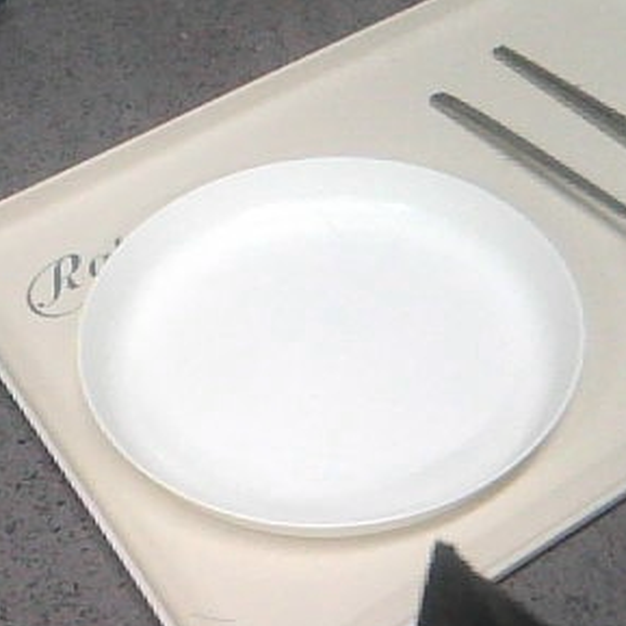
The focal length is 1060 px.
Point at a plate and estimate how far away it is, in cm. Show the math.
Pixel: (328, 347)
Opposite edges: (79, 346), (581, 346)
Apparent size = 581 - 79 = 502 px
True size ≈ 18.2 cm
Distance = focal length * true size / apparent size = 1060 * 18.2 / 502 = 38.4 cm
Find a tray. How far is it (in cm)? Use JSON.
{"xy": [271, 614], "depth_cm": 33.9}
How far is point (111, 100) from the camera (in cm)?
53.3
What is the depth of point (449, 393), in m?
0.383
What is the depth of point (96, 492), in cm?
37.6
